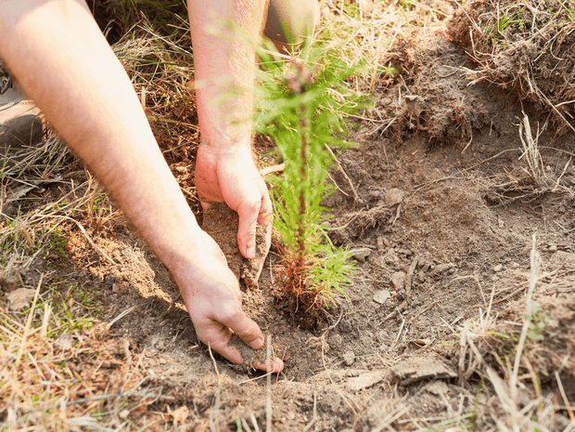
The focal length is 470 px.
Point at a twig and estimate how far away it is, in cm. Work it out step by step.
Pixel: (526, 321)
Endpoints: (513, 399), (533, 234)
Span in the image = sqrt((533 - 513)^2 + (399 - 234)^2) = 166 px
Physical span: about 15.7 cm
Distance = focal length * physical span / span in the image = 470 * 15.7 / 166 = 44.5 cm
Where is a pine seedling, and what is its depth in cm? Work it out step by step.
Pixel: (305, 172)
Endpoints: (303, 47), (314, 313)
Span in the image = sqrt((314 - 303)^2 + (313 - 47)^2) = 266 px
Physical span: about 29.2 cm
Distance = focal length * physical span / span in the image = 470 * 29.2 / 266 = 51.6 cm
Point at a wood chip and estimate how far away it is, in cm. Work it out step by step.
Pixel: (365, 380)
Endpoints: (348, 386), (384, 373)
Span in the image = sqrt((384 - 348)^2 + (386 - 373)^2) = 38 px
Physical span: about 4.4 cm
Distance = focal length * physical span / span in the image = 470 * 4.4 / 38 = 54.4 cm
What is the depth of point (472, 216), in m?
0.684
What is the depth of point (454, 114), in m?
0.737
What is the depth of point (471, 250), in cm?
66.1
